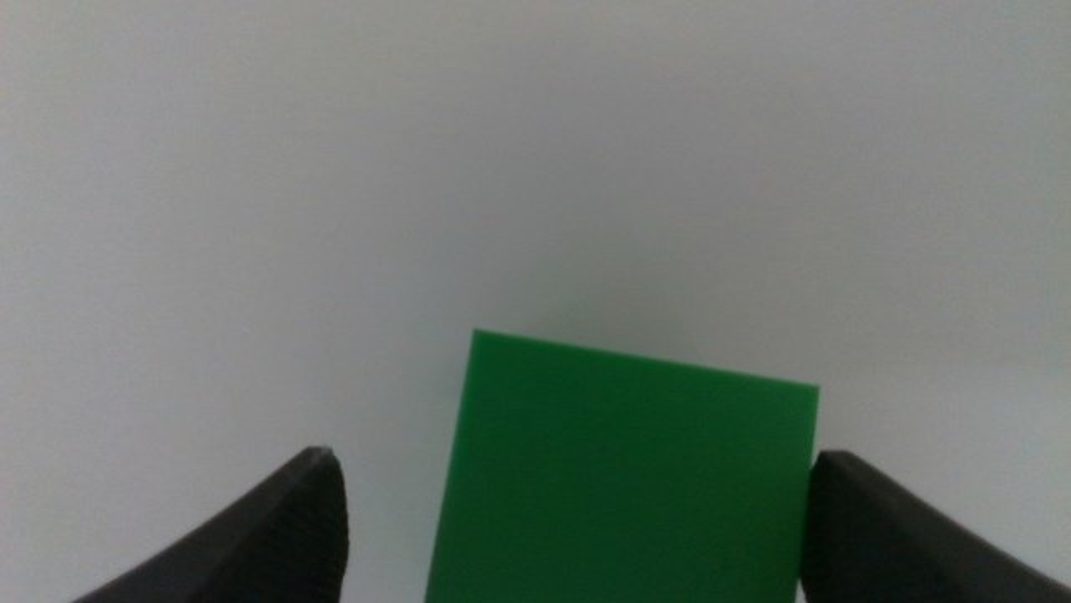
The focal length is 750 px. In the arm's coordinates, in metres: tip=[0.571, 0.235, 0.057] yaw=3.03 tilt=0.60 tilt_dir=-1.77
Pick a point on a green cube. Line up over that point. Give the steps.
Green cube: pixel (620, 469)
Where the gripper would land: (571, 509)
Offset right in the picture: about 0.005 m
Offset up in the picture: about 0.006 m
Picture right, in the arm's axes = (cos(yaw), sin(yaw)) = (cos(3.03), sin(3.03)) = (-0.994, 0.111)
Picture up, in the arm's axes = (-sin(yaw), cos(yaw)) = (-0.111, -0.994)
Move = offset right * picture right + offset up * picture up = 0.005 * (-0.994, 0.111) + 0.006 * (-0.111, -0.994) = (-0.006, -0.005) m
New position = tip + move = (0.571, 0.235) + (-0.006, -0.005) = (0.565, 0.230) m
Distance to move = sqrt((-0.006)^2 + (-0.005)^2) = 0.008 m
Lined up before the move (within 0.02 m)? 0.008 < 0.02, so yes
